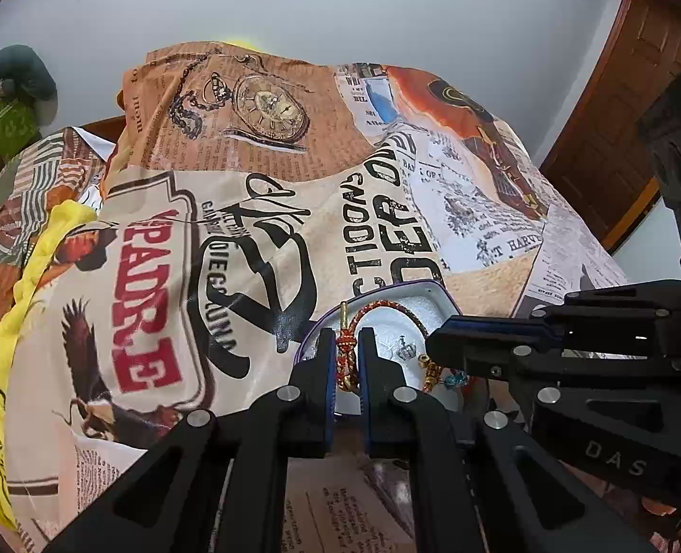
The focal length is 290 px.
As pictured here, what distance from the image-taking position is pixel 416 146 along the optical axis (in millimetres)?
312

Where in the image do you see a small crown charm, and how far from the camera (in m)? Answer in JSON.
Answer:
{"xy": [406, 348], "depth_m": 0.152}

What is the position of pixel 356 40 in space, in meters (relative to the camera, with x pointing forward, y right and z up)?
(0.943, 0.061, 0.999)

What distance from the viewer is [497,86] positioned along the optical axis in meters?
1.22

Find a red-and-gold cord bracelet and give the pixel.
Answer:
(386, 309)

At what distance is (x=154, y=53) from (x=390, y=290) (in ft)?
1.97

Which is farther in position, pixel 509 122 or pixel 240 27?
pixel 509 122

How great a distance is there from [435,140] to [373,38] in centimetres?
103.4

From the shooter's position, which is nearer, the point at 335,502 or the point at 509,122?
the point at 335,502

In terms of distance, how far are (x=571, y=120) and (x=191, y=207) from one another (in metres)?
2.24

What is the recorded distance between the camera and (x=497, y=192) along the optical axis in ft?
1.11

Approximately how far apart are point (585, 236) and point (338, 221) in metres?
0.33

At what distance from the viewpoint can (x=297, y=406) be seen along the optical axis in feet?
0.25

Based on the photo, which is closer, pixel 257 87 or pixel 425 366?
pixel 425 366

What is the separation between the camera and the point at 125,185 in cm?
26.0

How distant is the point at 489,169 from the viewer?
39.0cm

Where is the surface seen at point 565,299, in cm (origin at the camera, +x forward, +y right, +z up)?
(11.3, 11.1, -1.3)

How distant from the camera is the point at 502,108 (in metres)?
1.35

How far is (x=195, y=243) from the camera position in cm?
17.3
